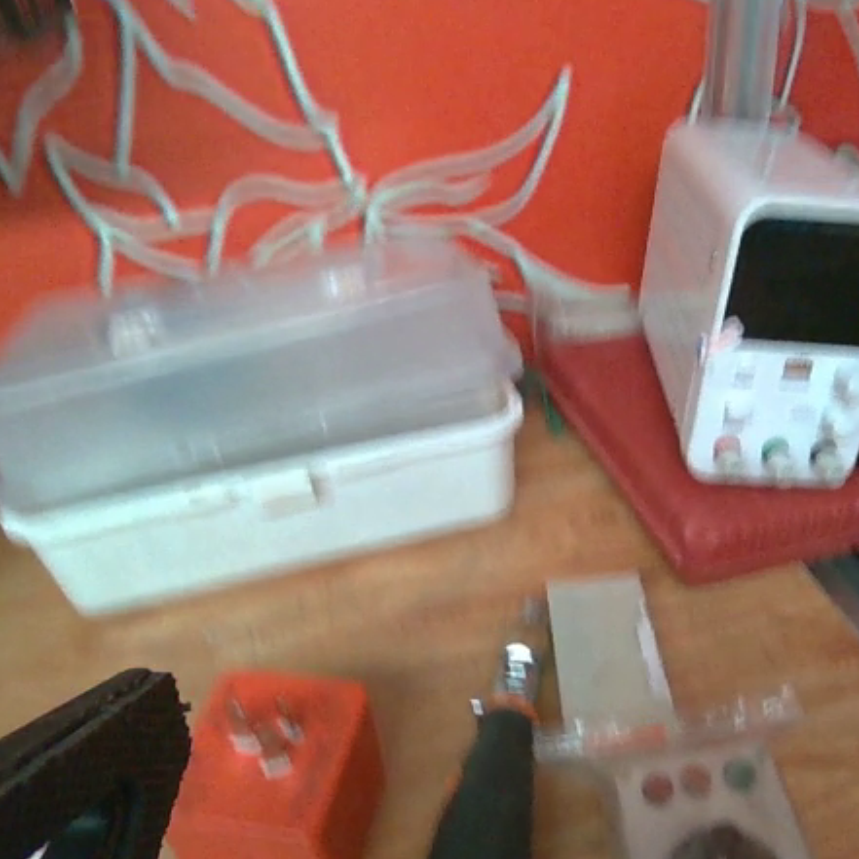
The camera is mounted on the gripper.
Estimate the gripper-frame move that brings the fingertips to the orange plug adapter at (x=279, y=795). [inches] Answer in a sentence.
The move that takes the tool tip to the orange plug adapter at (x=279, y=795), in its own frame, is 3.4 inches left, 5.7 inches down and 3.9 inches forward.

which way in the cam pic up or down so the jaws face the screwdriver at (x=484, y=836)
Answer in a sentence.
Judging by the wrist camera, the tool tip reaches alignment with the screwdriver at (x=484, y=836) by moving down.

I need the distance from the fingertips to the red case at (x=717, y=532). [inches] Answer in a sentence.
The gap from the gripper tips to the red case at (x=717, y=532) is around 11.7 inches.

Please estimate the fingertips' distance from the white power supply at (x=785, y=256). [inches] Reply in plain English.
Distance from the fingertips to the white power supply at (x=785, y=256): 11.3 inches.

